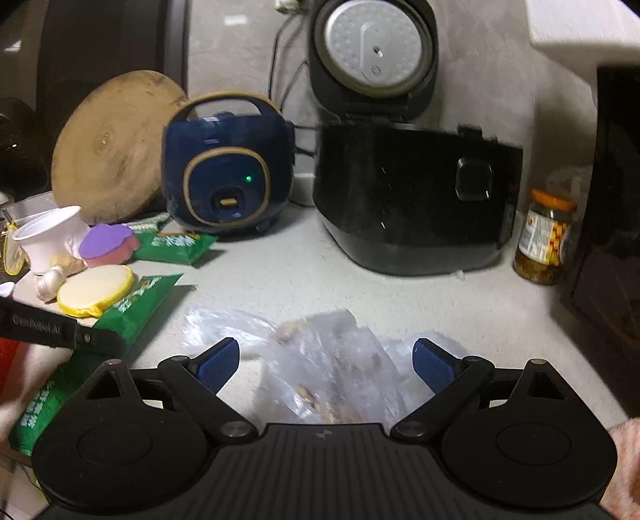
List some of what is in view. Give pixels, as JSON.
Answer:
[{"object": "clear plastic bag", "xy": [336, 360]}]

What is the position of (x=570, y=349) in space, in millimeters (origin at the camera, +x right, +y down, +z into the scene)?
(239, 78, 209)

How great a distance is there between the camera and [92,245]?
33.8 cm

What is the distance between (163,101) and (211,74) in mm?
117

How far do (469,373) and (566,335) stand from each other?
0.259 m

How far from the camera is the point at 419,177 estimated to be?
0.271 meters

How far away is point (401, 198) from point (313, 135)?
377 millimetres

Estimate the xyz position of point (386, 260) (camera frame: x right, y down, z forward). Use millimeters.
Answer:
(68, -10, 322)

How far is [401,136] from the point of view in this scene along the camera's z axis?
10.02 inches

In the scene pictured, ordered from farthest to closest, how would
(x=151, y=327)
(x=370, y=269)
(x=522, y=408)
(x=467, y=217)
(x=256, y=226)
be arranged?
(x=256, y=226)
(x=370, y=269)
(x=467, y=217)
(x=151, y=327)
(x=522, y=408)

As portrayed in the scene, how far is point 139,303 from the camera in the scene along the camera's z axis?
243 millimetres

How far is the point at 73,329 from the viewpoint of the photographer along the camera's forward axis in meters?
0.131

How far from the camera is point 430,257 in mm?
313

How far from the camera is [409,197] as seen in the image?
282 millimetres

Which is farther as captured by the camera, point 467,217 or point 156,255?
point 156,255

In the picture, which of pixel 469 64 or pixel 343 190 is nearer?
pixel 343 190

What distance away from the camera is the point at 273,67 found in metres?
0.502

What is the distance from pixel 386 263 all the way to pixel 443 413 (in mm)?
270
